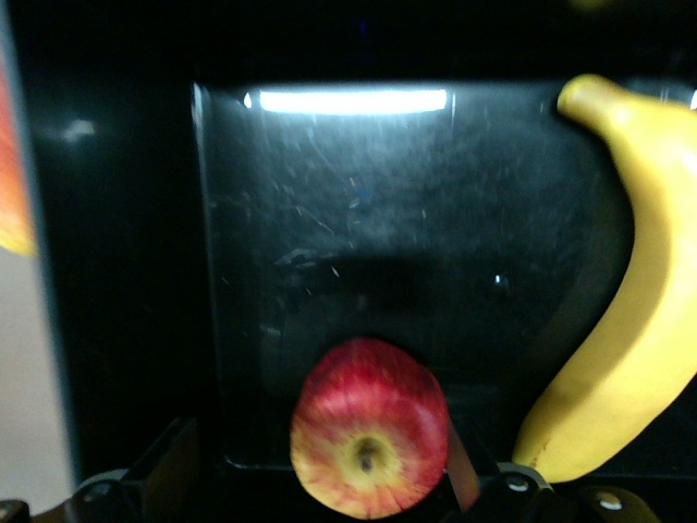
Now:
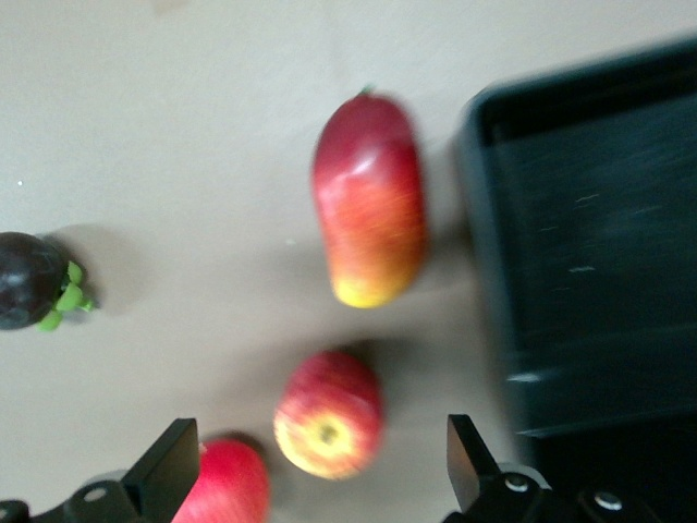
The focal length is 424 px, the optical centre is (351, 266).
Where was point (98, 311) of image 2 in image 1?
out of view
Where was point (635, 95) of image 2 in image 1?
[424, 65]
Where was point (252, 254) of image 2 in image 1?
out of view
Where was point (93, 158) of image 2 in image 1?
out of view
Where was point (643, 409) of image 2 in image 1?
hidden
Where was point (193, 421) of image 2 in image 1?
on the gripper
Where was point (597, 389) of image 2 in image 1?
hidden
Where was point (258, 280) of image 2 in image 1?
out of view
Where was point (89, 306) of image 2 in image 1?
out of view
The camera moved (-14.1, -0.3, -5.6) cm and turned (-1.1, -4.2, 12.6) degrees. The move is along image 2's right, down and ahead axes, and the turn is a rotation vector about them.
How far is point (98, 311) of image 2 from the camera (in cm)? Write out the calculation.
Same point in image 1: out of view, so can't triangulate
Depth ≈ 30.3 cm
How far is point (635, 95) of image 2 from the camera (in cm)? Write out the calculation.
Same point in image 1: (424, 65)
Lens distortion: small
Corrected for the turn = (424, 65) rotated by (1.1, 4.2, -12.6) degrees = (409, 38)
Disparity in x = 409 - 635 = -226 px
Pixels from centre = 409 - 351 = 58 px
Depth = (focal length · move right - pixels from centre · move ahead) / disparity = (424 · (-14.1) - 58 · (-5.6)) / (-226) = (-5978.4 - (-324.8)) / (-226) = -5653.6 / (-226) = 25.0 cm
